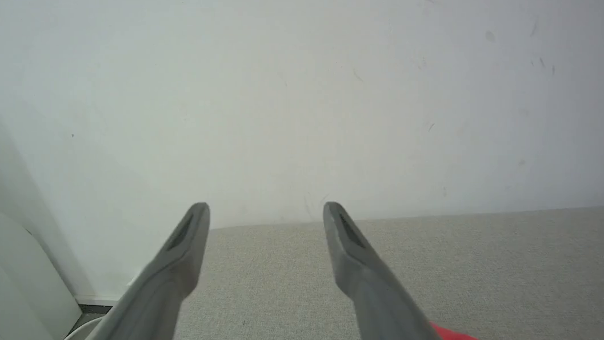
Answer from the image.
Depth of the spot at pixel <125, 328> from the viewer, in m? Roughly 0.055 m from the viewpoint.
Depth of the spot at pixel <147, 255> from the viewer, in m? Roughly 0.670 m from the viewpoint.
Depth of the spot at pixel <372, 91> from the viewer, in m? Roughly 0.485 m from the viewpoint.
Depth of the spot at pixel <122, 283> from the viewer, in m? Roughly 0.719 m from the viewpoint.
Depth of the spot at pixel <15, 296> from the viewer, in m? Roughly 0.580 m from the viewpoint.
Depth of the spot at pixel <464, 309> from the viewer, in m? Roughly 0.276 m from the viewpoint.
